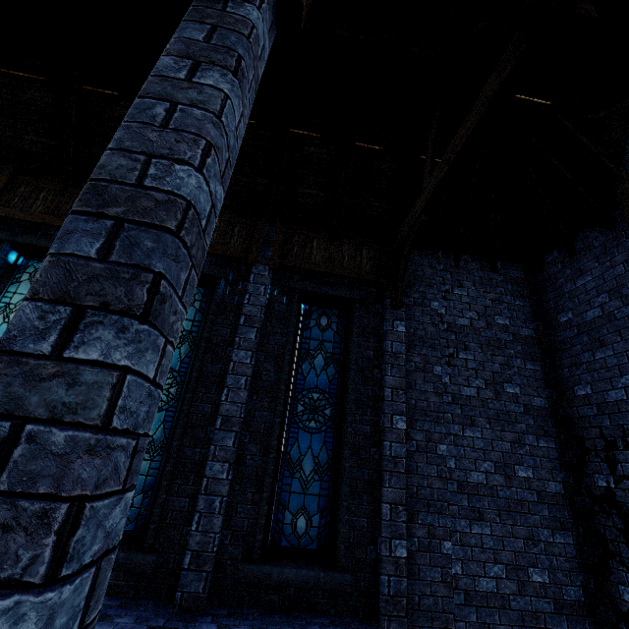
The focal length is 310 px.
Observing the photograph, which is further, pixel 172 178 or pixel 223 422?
pixel 223 422

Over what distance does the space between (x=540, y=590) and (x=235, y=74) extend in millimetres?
7987

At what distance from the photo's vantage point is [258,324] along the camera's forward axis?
6.25 metres

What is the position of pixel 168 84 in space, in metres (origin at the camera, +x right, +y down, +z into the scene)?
(-0.81, -1.28, 1.74)

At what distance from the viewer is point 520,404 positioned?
21.0ft

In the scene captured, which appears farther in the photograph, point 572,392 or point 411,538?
point 572,392

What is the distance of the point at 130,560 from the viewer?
462cm

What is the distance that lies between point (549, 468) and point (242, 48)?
7835 mm

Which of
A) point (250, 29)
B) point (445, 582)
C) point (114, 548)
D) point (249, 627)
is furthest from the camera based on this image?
point (445, 582)

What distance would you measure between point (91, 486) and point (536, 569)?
7182mm

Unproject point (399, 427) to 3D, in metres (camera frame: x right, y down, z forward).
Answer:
(1.58, 2.09, 5.83)

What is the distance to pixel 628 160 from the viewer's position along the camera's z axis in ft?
18.3

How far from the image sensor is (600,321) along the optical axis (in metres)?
5.89

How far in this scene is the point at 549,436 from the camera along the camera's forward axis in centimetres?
622

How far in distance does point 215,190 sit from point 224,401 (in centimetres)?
454

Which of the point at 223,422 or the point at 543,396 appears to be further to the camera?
the point at 543,396

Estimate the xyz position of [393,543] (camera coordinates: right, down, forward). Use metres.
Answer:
(1.28, 3.70, 5.07)

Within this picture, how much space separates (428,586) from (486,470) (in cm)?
213

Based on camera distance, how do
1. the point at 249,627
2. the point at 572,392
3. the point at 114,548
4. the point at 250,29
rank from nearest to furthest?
the point at 114,548 < the point at 250,29 < the point at 249,627 < the point at 572,392

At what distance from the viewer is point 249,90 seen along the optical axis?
7.23 feet

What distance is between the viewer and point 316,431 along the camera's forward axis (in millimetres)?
6082

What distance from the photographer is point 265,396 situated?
598cm

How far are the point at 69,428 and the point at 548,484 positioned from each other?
7603 mm
